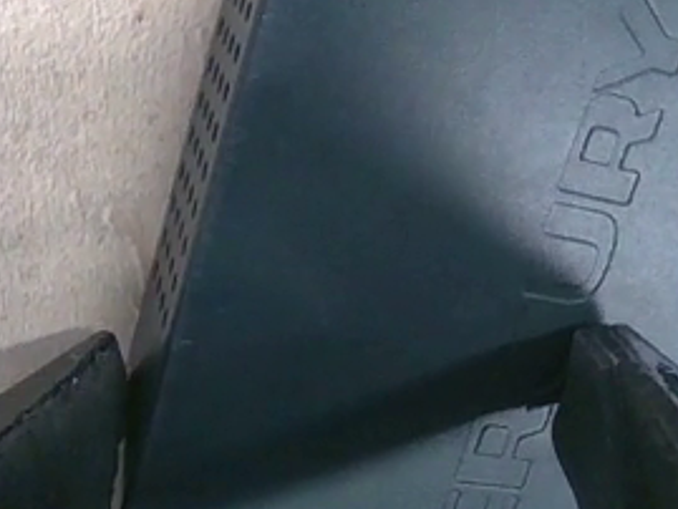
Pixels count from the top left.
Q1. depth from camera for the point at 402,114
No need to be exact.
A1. 129 millimetres.

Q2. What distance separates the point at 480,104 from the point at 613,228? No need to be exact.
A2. 26 millimetres.

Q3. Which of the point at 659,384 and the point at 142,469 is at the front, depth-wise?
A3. The point at 659,384.

